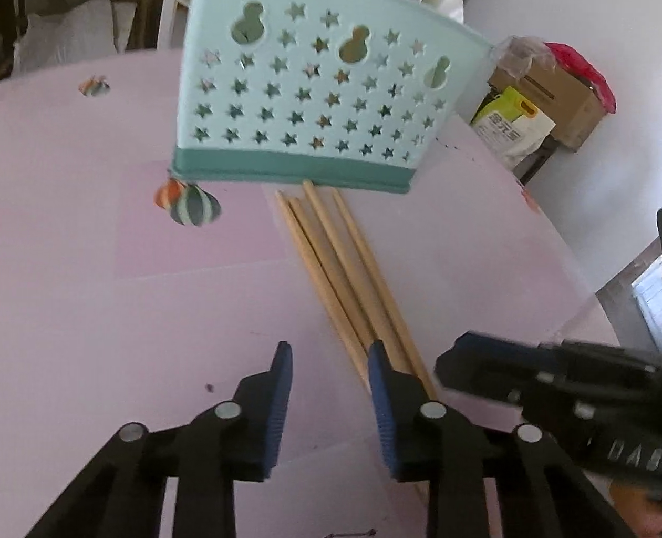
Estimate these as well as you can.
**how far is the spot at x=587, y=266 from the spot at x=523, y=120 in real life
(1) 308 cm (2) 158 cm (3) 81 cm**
(3) 81 cm

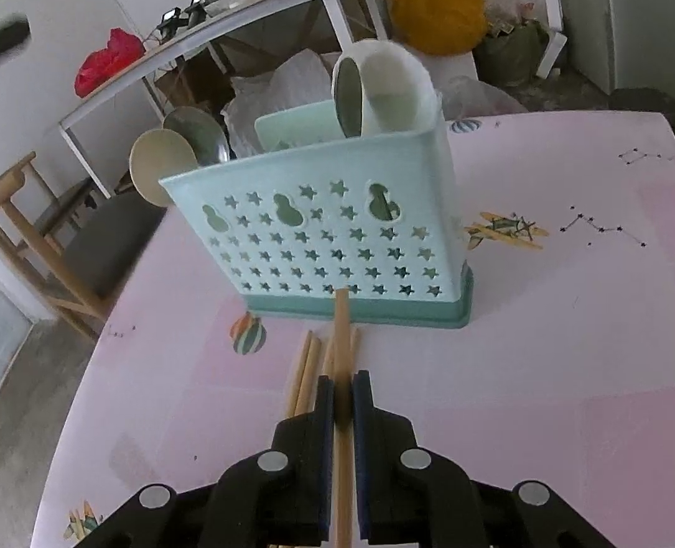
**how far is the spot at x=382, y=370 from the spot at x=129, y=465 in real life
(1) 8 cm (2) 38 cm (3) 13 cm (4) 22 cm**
(4) 22 cm

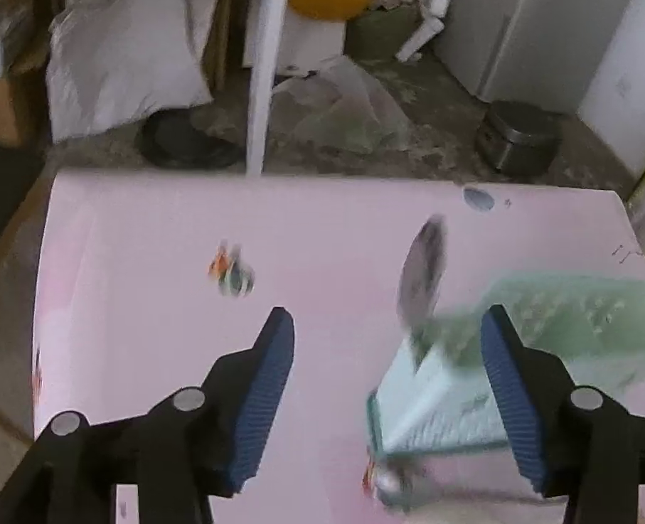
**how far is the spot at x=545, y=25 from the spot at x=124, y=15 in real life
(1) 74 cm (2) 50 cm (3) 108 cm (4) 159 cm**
(4) 159 cm

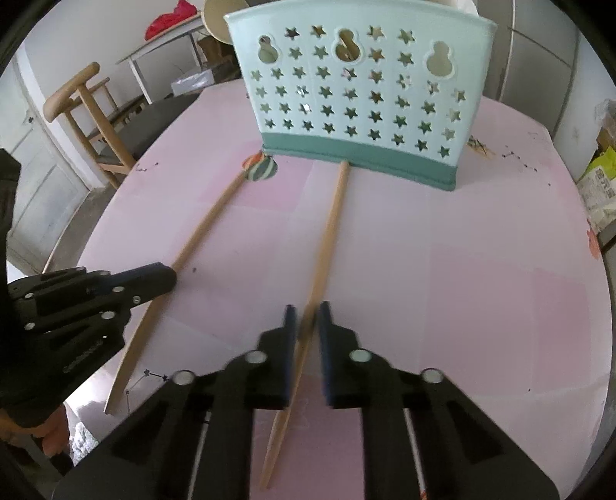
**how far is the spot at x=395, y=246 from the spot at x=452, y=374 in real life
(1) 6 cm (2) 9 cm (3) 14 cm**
(2) 9 cm

